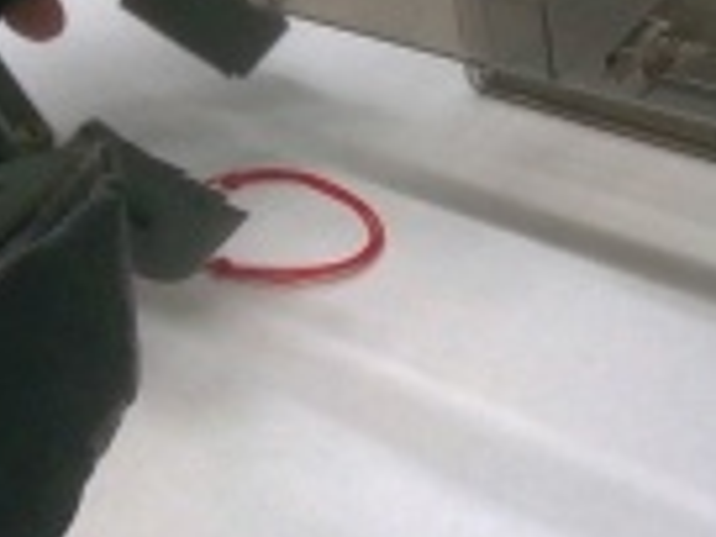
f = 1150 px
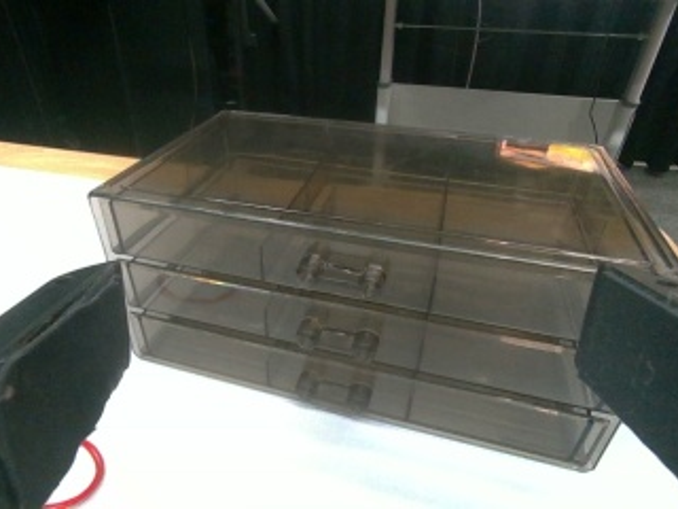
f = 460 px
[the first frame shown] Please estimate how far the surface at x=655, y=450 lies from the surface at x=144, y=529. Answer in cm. approx. 10.0 centimetres
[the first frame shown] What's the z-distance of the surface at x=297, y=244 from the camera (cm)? approx. 29.5 centimetres
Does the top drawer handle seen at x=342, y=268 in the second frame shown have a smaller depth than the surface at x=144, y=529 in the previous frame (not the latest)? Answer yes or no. yes
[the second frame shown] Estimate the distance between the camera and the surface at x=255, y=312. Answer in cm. approx. 21.3 centimetres
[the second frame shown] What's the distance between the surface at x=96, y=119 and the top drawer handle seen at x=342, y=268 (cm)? approx. 151.7 centimetres
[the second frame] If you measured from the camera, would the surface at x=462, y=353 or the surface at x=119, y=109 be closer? the surface at x=462, y=353
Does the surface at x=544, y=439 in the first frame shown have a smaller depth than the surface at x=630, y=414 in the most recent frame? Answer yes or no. no
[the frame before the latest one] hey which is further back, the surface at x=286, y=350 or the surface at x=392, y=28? the surface at x=286, y=350
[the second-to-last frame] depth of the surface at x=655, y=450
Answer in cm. approx. 22.3 centimetres
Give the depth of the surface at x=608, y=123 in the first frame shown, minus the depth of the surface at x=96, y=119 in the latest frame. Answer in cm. -111.1 centimetres
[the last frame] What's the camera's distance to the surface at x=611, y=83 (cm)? approx. 178.5 centimetres
